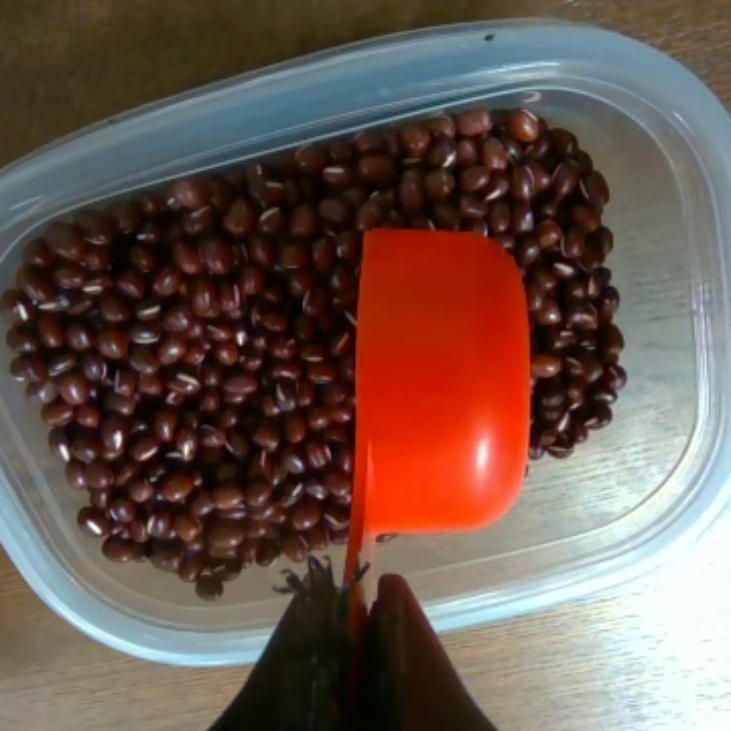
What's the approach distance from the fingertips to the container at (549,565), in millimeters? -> 43 millimeters
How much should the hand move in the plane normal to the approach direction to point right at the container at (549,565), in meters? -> 0.041 meters right, then 0.031 meters down
